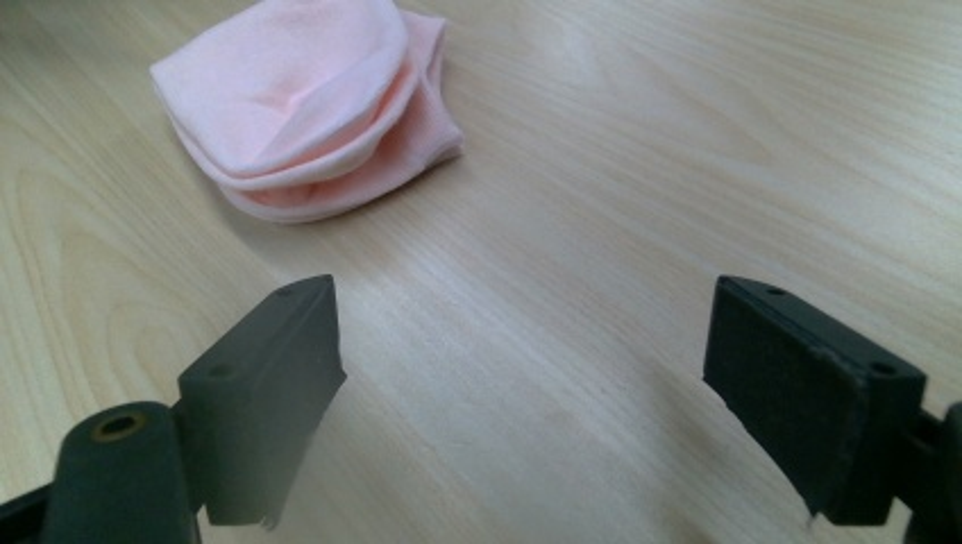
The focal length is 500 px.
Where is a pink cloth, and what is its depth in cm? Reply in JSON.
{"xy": [316, 132], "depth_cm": 12.8}
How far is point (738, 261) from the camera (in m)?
0.135
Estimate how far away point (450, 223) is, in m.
0.148
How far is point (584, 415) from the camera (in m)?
0.115
